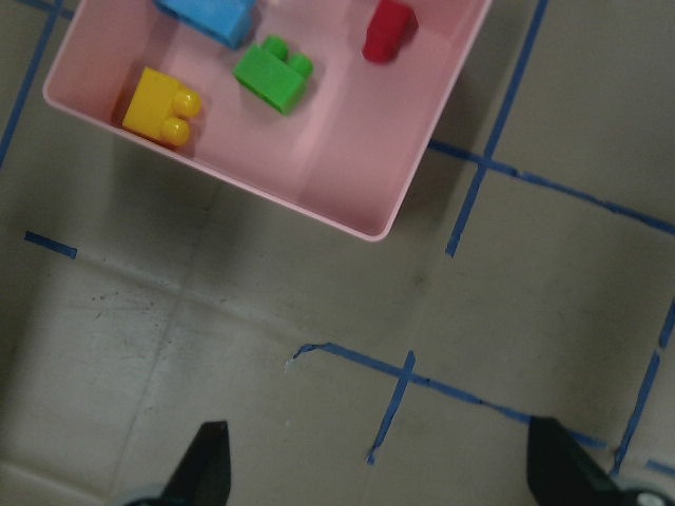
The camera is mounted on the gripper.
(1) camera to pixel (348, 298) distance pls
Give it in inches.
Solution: Close to 20.3 in.
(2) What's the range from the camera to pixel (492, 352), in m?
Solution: The depth is 0.510 m.
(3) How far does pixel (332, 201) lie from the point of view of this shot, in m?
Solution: It's 0.515 m away.
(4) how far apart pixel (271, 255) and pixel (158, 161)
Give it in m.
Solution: Straight line: 0.157 m.
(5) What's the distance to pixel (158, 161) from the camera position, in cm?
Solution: Around 52.2 cm.
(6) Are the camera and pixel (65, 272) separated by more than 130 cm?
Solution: nope
